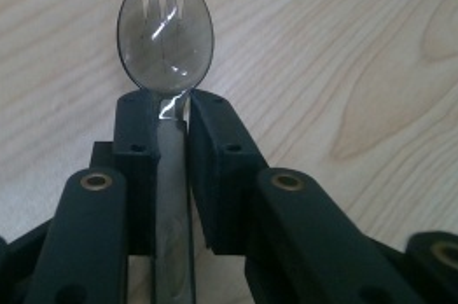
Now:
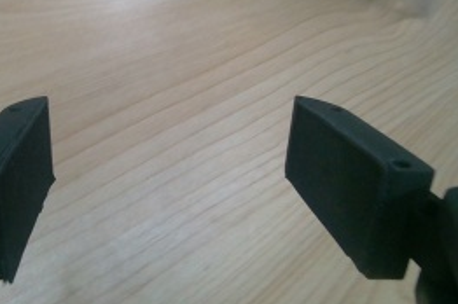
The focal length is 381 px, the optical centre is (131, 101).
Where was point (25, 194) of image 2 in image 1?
on the gripper
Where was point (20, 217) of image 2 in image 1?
on the gripper
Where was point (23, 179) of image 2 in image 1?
on the gripper
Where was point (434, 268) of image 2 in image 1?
on the gripper
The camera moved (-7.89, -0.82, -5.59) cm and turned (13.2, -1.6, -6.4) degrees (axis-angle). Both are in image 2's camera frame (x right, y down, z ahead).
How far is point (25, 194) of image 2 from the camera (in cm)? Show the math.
Same point in image 1: it moves with the camera, so can't triangulate
Depth by eye ≈ 8.2 cm
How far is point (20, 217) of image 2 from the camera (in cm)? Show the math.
Same point in image 1: it moves with the camera, so can't triangulate
Depth by eye ≈ 7.8 cm
